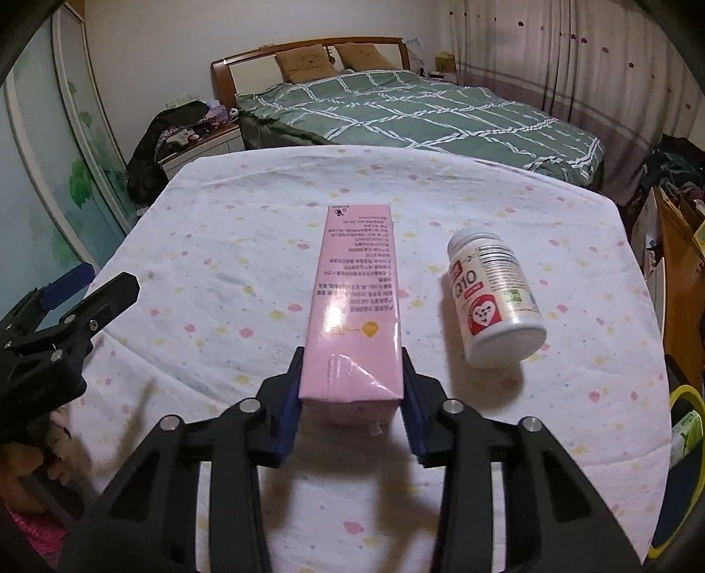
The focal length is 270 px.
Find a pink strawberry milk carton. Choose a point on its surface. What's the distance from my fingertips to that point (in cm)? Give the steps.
Where the fingertips would meet: pixel (351, 363), depth ≈ 12.9 cm
Pink strawberry milk carton: pixel (351, 374), depth ≈ 9.7 cm
Ahead = object depth − fingertip depth = 9.7 − 12.9 = -3.2 cm
Right of the fingertips ≈ 0.0 cm
Down from the fingertips ≈ -0.4 cm
Straight-line distance = √(ahead² + right² + down²) = √((-3.2)² + 0.0² + (-0.4)²) = 3.2 cm
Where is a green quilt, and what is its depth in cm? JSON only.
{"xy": [397, 108], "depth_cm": 112.5}
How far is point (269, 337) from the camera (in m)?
0.17
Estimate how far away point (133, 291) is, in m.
0.12
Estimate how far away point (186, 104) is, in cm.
127.1
